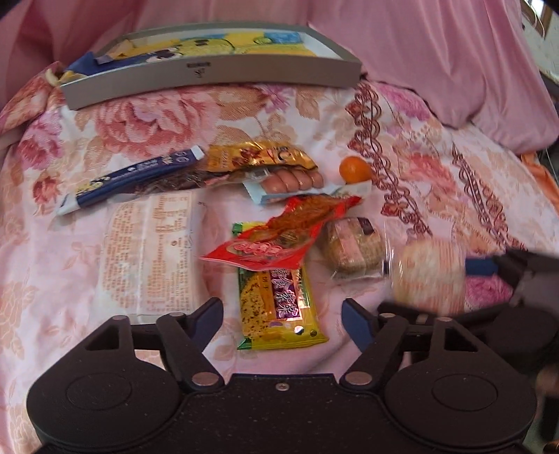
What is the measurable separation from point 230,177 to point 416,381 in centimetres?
21.5

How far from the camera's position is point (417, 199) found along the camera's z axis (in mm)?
270

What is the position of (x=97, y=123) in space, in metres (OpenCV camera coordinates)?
(-0.208, -0.133, 0.218)

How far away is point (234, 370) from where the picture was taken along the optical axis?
0.15m

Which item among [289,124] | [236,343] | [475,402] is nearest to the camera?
[475,402]

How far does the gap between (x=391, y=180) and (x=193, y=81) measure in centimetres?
24.7

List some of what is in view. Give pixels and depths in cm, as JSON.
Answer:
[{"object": "floral bedspread", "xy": [168, 115], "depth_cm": 24.0}, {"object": "red foil packet", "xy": [276, 241], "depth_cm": 18.4}, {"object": "grey tray", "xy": [210, 75], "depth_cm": 22.0}, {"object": "pink quilt", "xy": [437, 52], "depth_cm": 39.8}, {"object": "yellow snack bar", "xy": [280, 304], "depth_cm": 17.0}]

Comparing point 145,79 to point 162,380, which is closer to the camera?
point 162,380

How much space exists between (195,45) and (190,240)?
1.150 feet

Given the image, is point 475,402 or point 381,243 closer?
point 475,402

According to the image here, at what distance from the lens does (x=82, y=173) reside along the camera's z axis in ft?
0.73

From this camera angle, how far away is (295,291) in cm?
17.8

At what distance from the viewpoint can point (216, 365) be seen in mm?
151

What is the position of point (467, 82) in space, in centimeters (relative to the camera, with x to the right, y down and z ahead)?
(44.1, -37.7, 41.5)

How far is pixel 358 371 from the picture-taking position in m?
0.06

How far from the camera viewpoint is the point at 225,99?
0.25 meters

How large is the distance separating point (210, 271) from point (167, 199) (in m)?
0.07

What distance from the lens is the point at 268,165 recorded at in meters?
0.24
